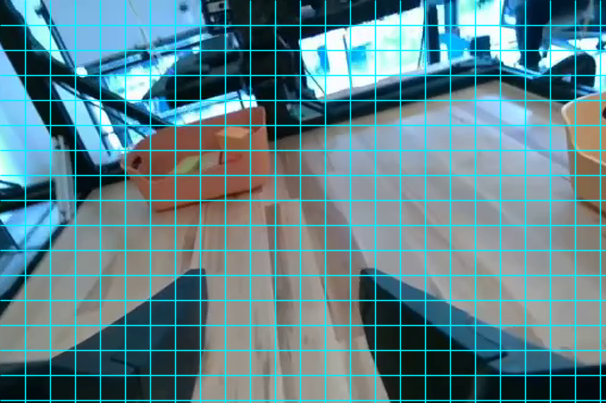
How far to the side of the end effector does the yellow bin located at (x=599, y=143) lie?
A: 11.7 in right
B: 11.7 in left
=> A
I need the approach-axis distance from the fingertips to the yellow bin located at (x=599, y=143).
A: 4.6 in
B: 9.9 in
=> B
